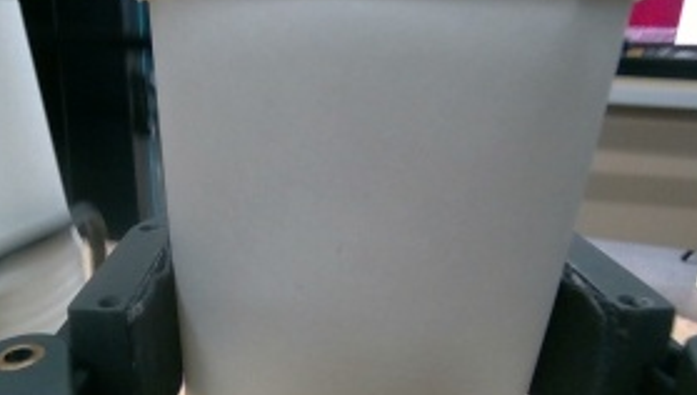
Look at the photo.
Q1. Given the spot at pixel (53, 121) and the spot at pixel (393, 251), return the one farther from the camera.
A1. The spot at pixel (53, 121) is the farther one.

Q2. Are the camera and the spot at pixel (276, 318) separated by more than 20 cm?
A2. nope

Q3. how far between the spot at pixel (688, 256) and the spot at pixel (53, 121)
(Unit: cm)
A3. 228.8 cm or so.

Q4. Which is nearer in depth, the spot at pixel (655, 253) or the spot at pixel (678, 328)?
A4. It's the spot at pixel (678, 328).

Q5. How far away from the viewer does the spot at pixel (131, 286) sit? (Unit: cm)
A5. It's roughly 6.9 cm from the lens.

